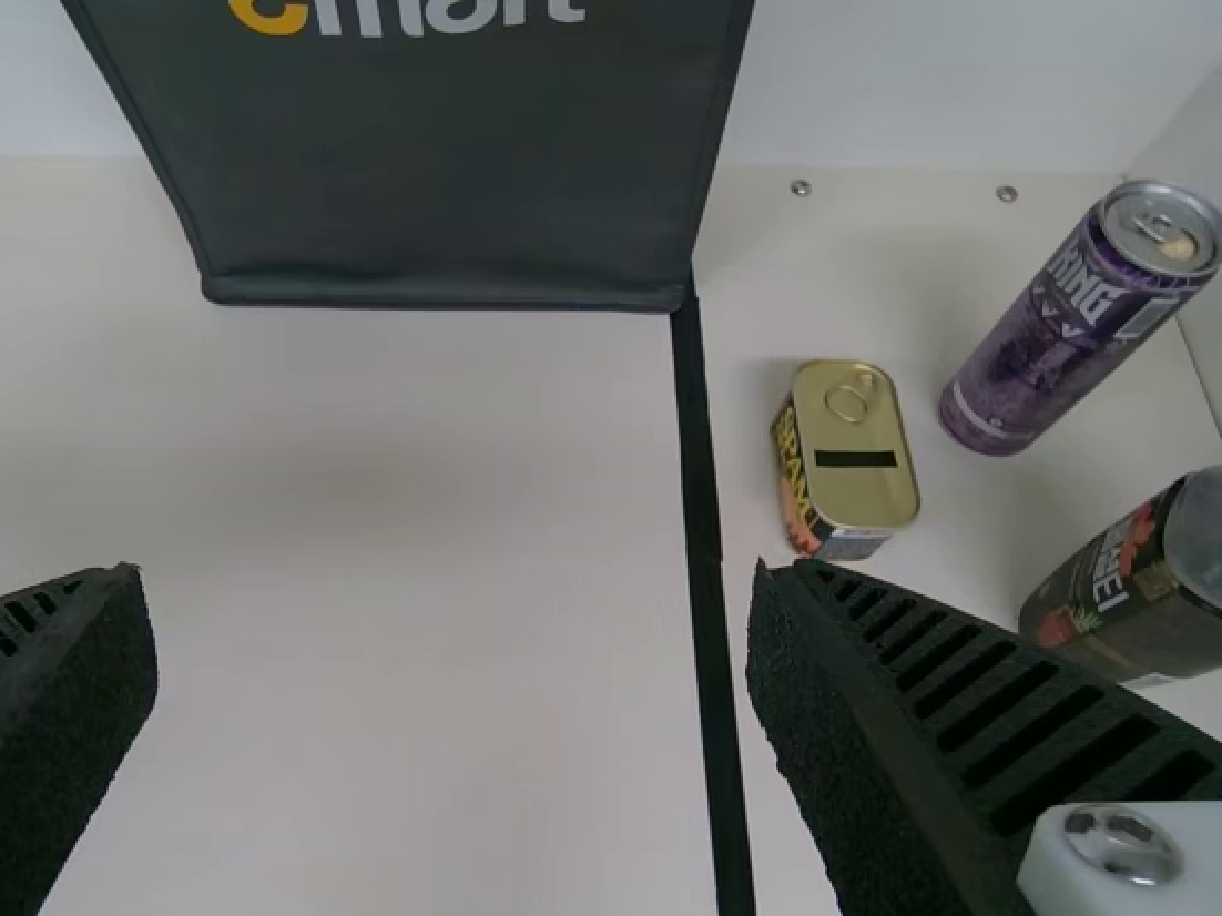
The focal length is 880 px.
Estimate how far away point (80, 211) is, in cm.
56.6
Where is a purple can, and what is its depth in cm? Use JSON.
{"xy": [1141, 253], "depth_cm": 37.2}
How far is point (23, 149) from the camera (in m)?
0.581
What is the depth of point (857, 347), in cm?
53.5
